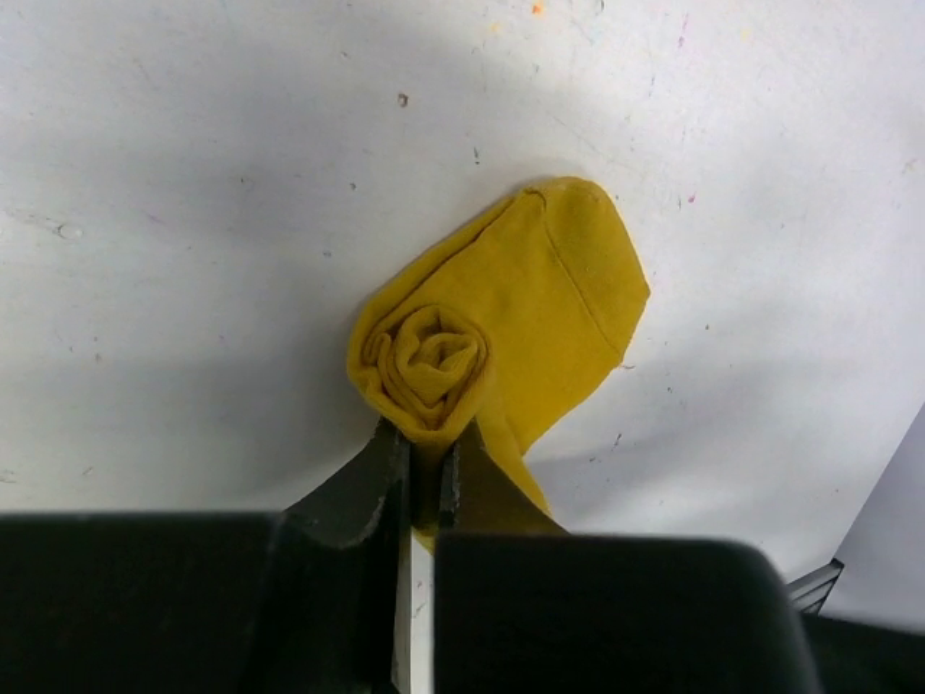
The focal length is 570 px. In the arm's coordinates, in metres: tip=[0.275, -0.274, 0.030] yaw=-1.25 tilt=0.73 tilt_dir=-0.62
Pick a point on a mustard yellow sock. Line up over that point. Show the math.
Mustard yellow sock: pixel (509, 321)
Where the gripper would land: (396, 383)
Offset right in the image ≈ 0.033 m
Offset up in the image ≈ 0.014 m
Image right, in the arm's axes = (cos(yaw), sin(yaw)) = (cos(-1.25), sin(-1.25)) = (0.315, -0.949)
Image up, in the arm's axes = (-sin(yaw), cos(yaw)) = (0.949, 0.315)
Move = offset right · image right + offset up · image up = 0.033 · (0.315, -0.949) + 0.014 · (0.949, 0.315) = (0.024, -0.027) m
New position = tip + move = (0.275, -0.274) + (0.024, -0.027) = (0.299, -0.301) m
Length of the move = √(0.024² + (-0.027)²) = 0.036 m
Lined up to begin with (within 0.02 m)? 0.036 ≥ 0.02, so no
